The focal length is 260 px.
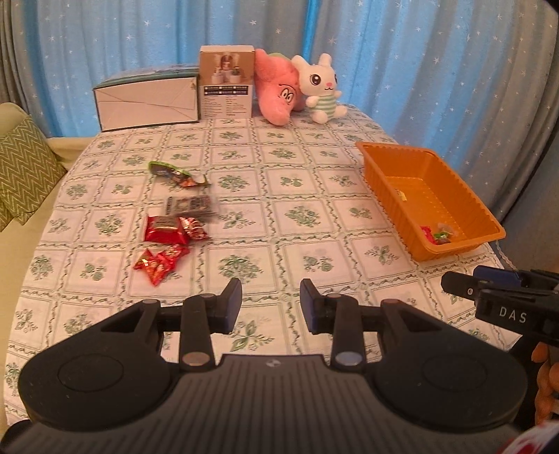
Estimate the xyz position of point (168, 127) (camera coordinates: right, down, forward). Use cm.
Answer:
(-25.4, -22.6, 57.0)

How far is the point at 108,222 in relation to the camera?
34.7cm

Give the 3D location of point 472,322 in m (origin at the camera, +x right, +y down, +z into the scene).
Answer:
(0.285, 0.145, 0.271)

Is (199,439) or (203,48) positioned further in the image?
(203,48)

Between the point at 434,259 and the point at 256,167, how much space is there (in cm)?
34.8

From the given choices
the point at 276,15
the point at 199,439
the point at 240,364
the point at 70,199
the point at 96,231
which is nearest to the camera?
the point at 199,439

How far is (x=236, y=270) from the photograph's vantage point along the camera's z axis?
31.7cm

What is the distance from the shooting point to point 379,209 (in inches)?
16.81

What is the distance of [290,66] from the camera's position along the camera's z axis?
0.590 metres

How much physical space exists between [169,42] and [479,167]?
1.406m

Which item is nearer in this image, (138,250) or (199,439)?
(199,439)

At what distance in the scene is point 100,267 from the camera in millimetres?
291

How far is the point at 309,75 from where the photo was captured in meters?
0.572

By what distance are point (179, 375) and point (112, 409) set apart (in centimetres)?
2.1

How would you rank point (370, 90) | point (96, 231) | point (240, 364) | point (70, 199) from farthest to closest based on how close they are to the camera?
point (370, 90)
point (70, 199)
point (96, 231)
point (240, 364)

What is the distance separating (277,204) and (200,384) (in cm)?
36.7

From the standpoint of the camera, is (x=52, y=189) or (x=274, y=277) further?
(x=52, y=189)

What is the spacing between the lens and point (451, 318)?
0.278 metres

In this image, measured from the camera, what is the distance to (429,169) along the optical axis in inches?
19.44

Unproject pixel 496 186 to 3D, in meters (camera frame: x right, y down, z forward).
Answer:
(1.064, -0.165, 0.893)

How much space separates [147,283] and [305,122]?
54.9cm

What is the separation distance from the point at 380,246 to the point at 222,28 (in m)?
0.829

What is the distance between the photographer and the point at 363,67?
0.763 metres
